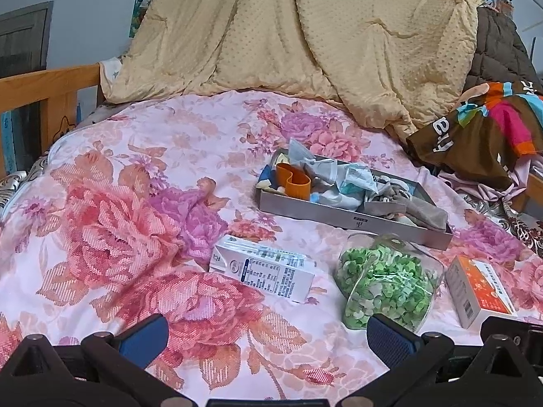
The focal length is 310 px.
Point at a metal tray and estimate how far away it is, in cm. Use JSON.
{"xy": [269, 202], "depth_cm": 49.9}
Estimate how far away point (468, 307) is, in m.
0.346
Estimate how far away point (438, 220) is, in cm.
48.9
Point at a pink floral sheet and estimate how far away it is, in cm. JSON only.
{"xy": [107, 242], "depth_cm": 24.3}
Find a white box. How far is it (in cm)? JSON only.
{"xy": [281, 273], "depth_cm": 32.2}
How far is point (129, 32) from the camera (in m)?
1.016
